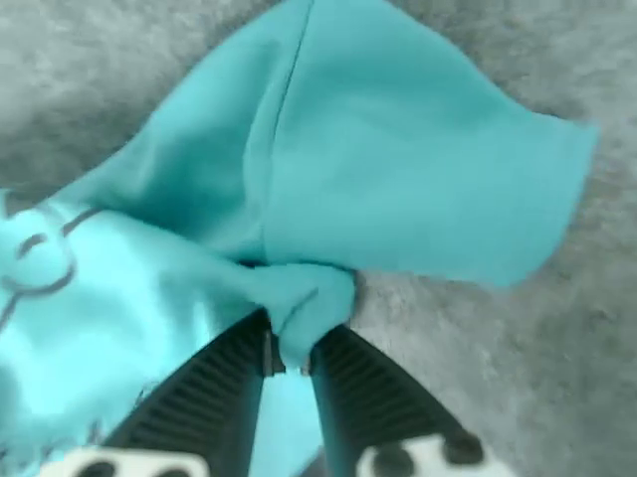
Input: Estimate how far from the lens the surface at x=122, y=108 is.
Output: ~15.5 cm
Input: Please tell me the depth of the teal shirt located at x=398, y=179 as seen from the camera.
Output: ~13.3 cm
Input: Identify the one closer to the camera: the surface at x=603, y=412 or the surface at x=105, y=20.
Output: the surface at x=105, y=20
